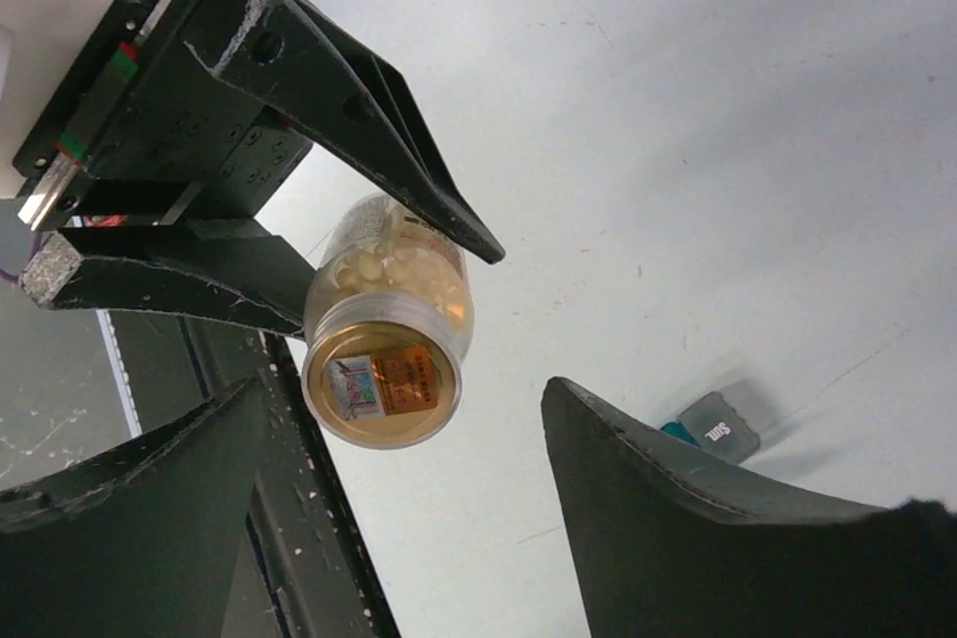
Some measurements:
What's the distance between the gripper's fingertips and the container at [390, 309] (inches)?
1 inch
